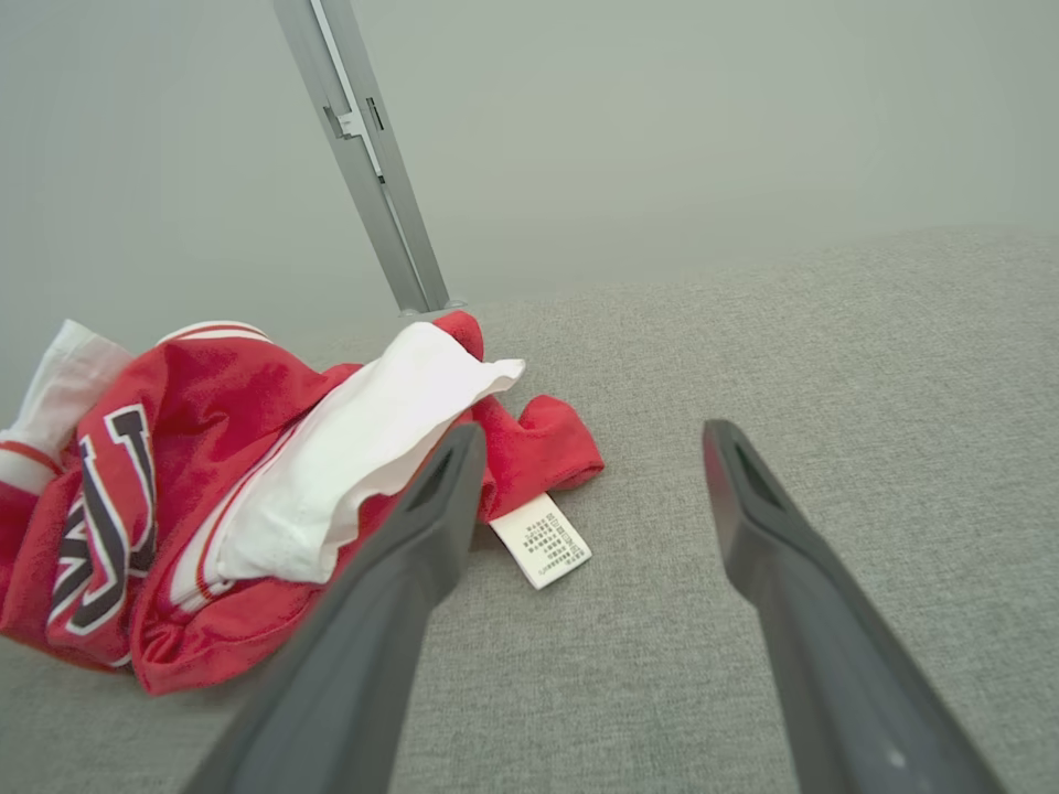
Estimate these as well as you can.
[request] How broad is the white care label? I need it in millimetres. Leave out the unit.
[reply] 24
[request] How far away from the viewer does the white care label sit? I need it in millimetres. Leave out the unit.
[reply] 199
